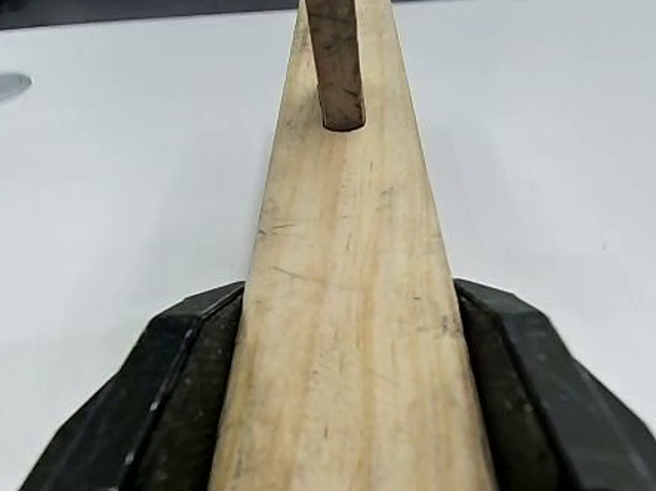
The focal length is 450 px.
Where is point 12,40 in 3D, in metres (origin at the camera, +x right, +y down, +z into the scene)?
(-0.253, -0.164, 0.385)

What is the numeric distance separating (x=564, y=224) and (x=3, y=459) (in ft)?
0.64

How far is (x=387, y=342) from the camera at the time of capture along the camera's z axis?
0.250 feet

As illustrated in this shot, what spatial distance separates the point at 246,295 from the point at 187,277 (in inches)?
3.27

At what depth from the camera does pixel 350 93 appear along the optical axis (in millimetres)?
120

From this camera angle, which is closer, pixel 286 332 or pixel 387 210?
pixel 286 332

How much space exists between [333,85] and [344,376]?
0.08 m

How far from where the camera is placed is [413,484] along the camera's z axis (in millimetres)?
60

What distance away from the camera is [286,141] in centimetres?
12.3

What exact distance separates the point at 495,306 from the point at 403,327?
16 millimetres

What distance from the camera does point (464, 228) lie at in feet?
0.57

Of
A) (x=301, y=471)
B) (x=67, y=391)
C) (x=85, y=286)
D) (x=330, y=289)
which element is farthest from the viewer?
(x=85, y=286)

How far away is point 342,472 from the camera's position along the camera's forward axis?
6.2 centimetres

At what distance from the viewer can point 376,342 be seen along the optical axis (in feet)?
0.25

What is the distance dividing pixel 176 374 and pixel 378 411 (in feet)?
0.10

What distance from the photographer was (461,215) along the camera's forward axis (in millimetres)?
181

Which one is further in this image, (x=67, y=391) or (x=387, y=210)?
(x=67, y=391)

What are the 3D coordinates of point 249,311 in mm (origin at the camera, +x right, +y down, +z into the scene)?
(-15, 12, 85)

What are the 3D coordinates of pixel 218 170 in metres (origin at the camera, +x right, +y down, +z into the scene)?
(-0.051, -0.035, 0.218)

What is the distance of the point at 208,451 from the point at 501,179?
0.17 metres

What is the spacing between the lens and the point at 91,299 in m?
0.16

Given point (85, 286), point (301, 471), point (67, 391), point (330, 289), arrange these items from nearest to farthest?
point (301, 471) → point (330, 289) → point (67, 391) → point (85, 286)

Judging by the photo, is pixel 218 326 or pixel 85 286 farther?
pixel 85 286
